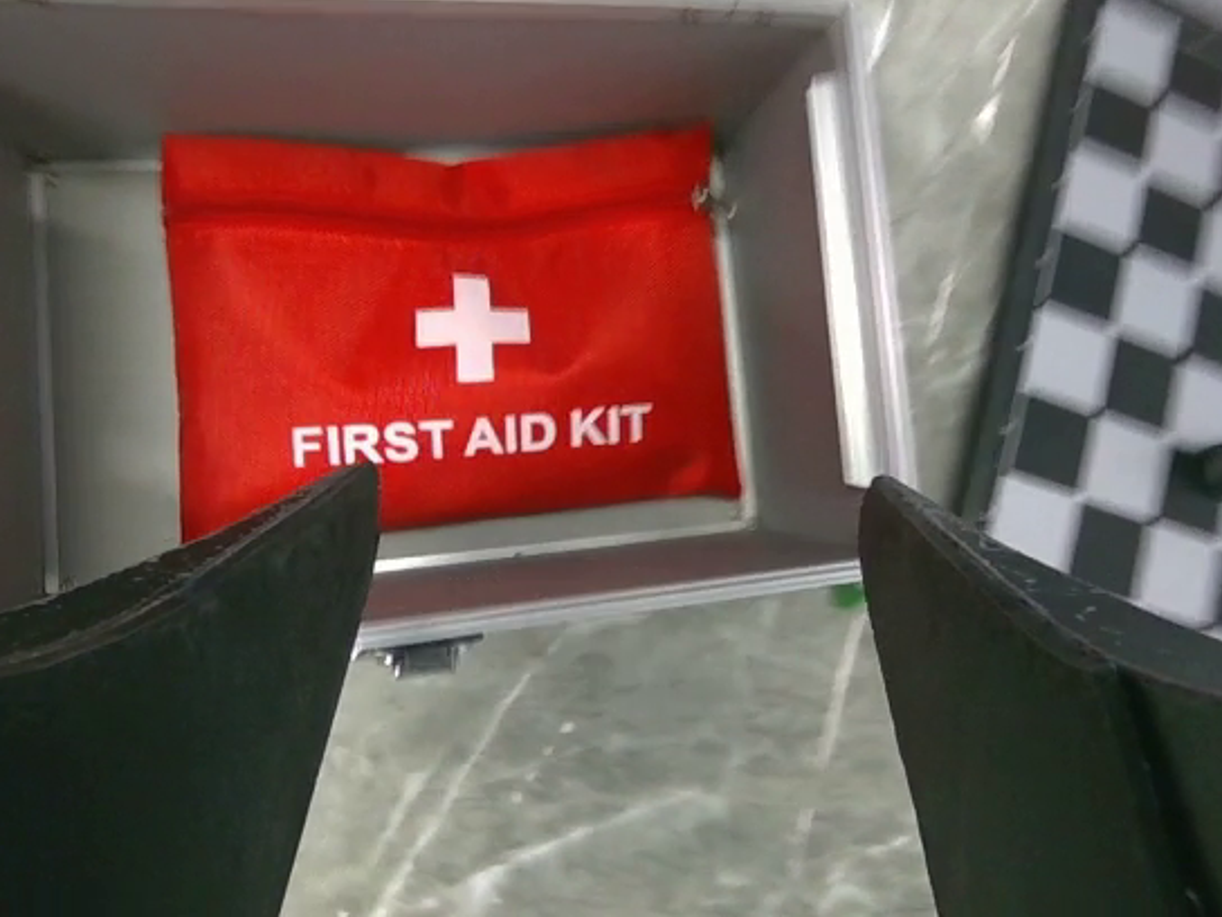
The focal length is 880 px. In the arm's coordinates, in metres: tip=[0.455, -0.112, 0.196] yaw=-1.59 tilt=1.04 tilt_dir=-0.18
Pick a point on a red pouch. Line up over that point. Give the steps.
Red pouch: pixel (493, 327)
Going straight down, the gripper lands at: (522, 495)
Offset right in the picture ≈ -0.012 m
Offset up in the picture ≈ 0.054 m
Picture right, in the arm's axes = (cos(yaw), sin(yaw)) = (cos(-1.59), sin(-1.59)) = (-0.019, -1.000)
Picture up, in the arm's axes = (-sin(yaw), cos(yaw)) = (1.000, -0.019)
Move = offset right · picture right + offset up · picture up = -0.012 · (-0.019, -1.000) + 0.054 · (1.000, -0.019) = (0.054, 0.011) m
New position = tip + move = (0.455, -0.112) + (0.054, 0.011) = (0.509, -0.101) m
Length of the move = √(0.054² + 0.011²) = 0.055 m
Lined up already (within 0.02 m)? 0.055 ≥ 0.02, so no
